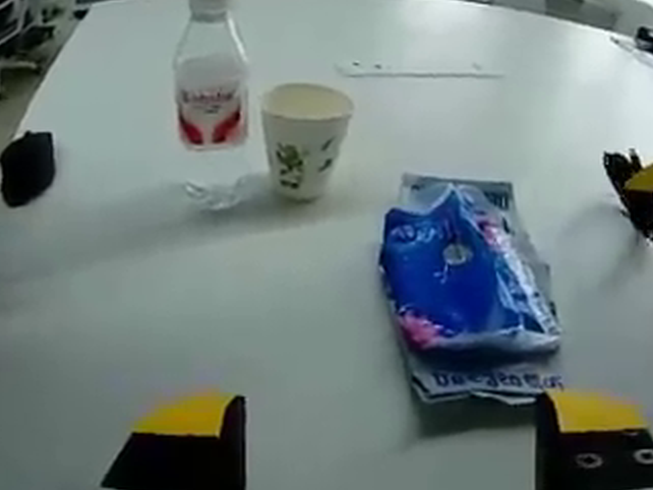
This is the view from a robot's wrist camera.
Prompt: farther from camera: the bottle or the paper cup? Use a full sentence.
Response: Between the bottle and the paper cup, the object deeper in the scene is the paper cup.

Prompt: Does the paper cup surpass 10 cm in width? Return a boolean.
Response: False

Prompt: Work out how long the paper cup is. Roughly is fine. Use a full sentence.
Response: Judging from the image, the paper cup is about 10 cm long.

